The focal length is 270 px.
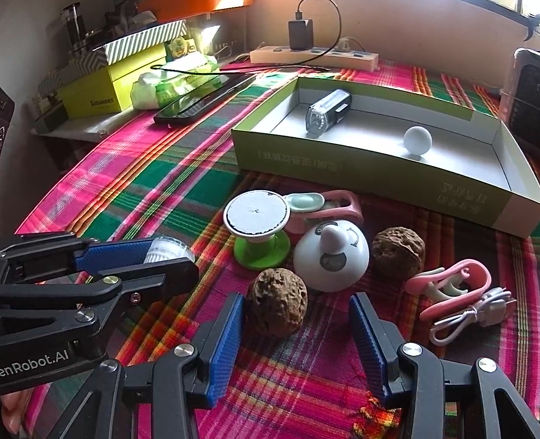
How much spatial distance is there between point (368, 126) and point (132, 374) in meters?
0.270

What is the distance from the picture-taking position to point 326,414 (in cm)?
8.9

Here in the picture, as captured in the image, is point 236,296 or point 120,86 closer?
point 236,296

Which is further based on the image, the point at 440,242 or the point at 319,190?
the point at 319,190

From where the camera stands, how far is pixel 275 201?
0.453 ft

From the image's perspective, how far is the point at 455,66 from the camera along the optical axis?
407 millimetres

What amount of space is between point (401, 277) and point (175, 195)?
0.563 feet

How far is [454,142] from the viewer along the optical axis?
217 millimetres

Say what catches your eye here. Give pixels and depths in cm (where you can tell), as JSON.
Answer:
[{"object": "white dome-shaped gadget", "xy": [331, 260], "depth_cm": 12.3}, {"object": "coiled white cable", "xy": [473, 314]}, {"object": "pink clip", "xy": [447, 283], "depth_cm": 11.0}, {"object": "green-sided cardboard tray", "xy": [383, 175], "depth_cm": 15.8}]

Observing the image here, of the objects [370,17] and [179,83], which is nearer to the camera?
[179,83]

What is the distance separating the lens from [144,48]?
359 mm

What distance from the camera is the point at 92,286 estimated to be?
3.31 inches

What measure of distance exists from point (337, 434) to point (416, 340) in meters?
0.059

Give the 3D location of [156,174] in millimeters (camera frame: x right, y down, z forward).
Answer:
(-106, -42, 229)

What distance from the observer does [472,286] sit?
0.105 meters

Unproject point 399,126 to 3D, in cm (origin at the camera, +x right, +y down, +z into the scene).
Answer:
(13.2, -9.9, 24.1)

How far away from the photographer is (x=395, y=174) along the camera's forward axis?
0.505 feet

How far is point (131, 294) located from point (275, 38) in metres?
0.694
